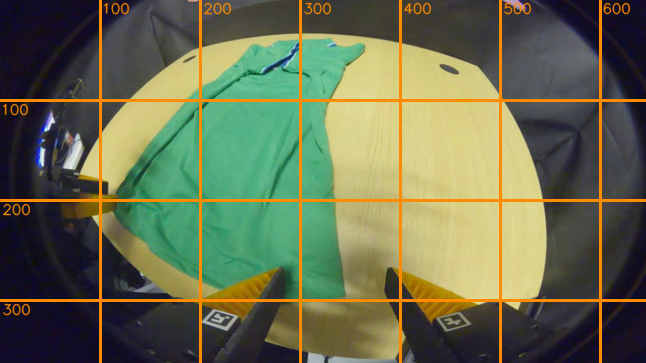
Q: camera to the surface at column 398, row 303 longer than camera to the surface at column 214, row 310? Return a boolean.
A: true
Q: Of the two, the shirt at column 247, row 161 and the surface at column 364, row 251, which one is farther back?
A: the shirt at column 247, row 161
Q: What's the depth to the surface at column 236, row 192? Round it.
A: about 20 cm
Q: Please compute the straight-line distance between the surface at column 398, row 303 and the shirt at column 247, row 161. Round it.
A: about 22 cm
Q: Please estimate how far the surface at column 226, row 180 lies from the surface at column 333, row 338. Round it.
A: about 22 cm
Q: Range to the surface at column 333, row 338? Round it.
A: about 13 cm
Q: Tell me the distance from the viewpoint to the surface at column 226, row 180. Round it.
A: about 21 cm
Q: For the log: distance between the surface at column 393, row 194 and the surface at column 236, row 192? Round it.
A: about 17 cm
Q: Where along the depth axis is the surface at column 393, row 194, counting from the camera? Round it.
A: about 20 cm
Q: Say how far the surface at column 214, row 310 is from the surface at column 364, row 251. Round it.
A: about 14 cm
